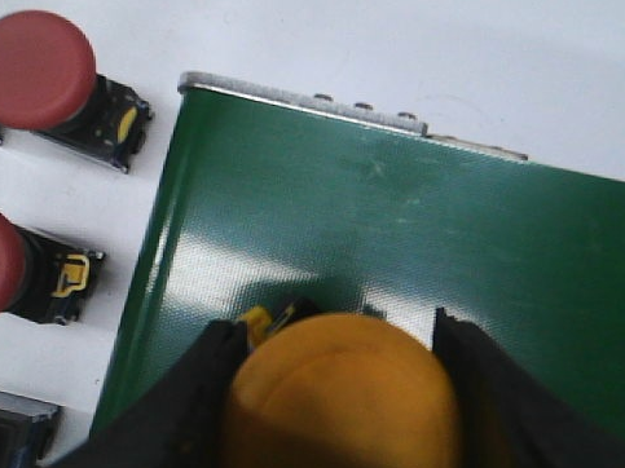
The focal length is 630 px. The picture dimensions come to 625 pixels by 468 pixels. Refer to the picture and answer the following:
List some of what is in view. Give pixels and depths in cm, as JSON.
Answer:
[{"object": "yellow button", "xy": [342, 436], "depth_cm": 9.8}]

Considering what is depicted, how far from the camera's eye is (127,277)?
0.261m

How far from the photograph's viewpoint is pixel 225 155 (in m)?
0.197

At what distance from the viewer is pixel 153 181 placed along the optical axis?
0.266 meters

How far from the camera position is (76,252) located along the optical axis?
22.9 centimetres

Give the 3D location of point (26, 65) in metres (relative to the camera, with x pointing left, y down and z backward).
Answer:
(0.086, -0.051, -0.195)

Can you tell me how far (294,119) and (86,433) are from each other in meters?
0.153

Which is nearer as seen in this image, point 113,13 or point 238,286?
point 238,286

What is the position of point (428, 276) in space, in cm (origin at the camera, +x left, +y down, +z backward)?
(-3.6, 1.3, -19.3)

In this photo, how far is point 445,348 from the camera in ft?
0.390

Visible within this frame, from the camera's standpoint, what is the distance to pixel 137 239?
0.263 meters

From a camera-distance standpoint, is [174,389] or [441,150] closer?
[174,389]

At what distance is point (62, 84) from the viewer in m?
0.194

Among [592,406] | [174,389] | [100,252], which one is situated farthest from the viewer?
[100,252]

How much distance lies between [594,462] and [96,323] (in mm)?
222

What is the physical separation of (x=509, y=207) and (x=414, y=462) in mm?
115

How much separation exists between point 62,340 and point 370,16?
0.187m

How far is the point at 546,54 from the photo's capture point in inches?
10.78
